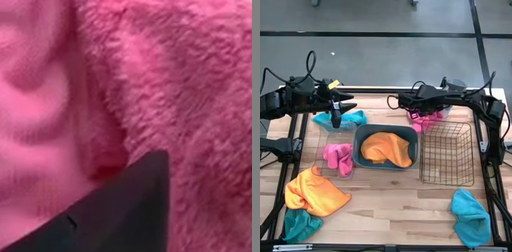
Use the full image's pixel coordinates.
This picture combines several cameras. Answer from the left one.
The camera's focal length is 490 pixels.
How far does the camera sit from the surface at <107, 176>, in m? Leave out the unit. 0.185
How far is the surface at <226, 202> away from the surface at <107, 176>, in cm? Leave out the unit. 6.2
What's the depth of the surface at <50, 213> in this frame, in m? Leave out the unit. 0.180
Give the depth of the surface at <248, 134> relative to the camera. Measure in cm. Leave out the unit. 12.4
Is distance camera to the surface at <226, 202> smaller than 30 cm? yes
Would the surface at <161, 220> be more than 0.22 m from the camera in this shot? no
